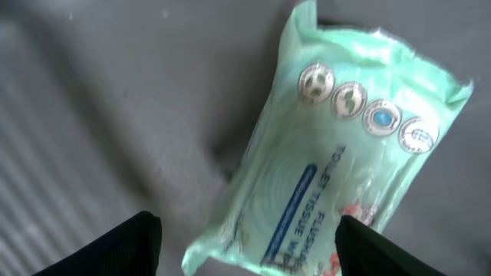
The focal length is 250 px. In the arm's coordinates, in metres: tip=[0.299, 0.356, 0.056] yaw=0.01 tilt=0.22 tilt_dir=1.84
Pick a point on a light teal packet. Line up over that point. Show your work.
Light teal packet: at (365, 103)
Spot straight below the gripper: (245, 216)
Error right in the image ≈ 0.044 m
Error up in the image ≈ 0.047 m
Image right, in the arm's axes = (cos(yaw), sin(yaw)) = (cos(0.01), sin(0.01)) = (1.000, 0.010)
Image up, in the arm's axes = (-sin(yaw), cos(yaw)) = (-0.010, 1.000)
Move = error right · image right + error up · image up = 0.044 · (1.000, 0.010) + 0.047 · (-0.010, 1.000) = (0.044, 0.047) m
Goal = tip + move = (0.299, 0.356) + (0.044, 0.047) = (0.343, 0.403) m
Distance to move = √(0.044² + 0.047²) = 0.064 m
Lined up to begin with (within 0.02 m)? 0.064 ≥ 0.02, so no
